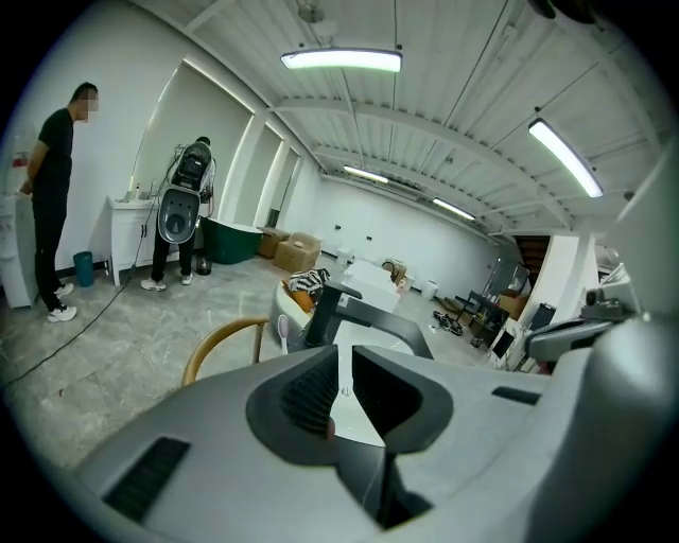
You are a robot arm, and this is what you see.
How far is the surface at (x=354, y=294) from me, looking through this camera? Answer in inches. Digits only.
15.1
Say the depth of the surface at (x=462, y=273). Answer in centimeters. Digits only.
447.4
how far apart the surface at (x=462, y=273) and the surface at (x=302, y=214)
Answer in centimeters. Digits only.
538.7
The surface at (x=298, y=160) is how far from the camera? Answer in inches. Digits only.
141.4
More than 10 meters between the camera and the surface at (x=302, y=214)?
no
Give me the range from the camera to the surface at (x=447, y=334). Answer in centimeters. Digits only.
251.2
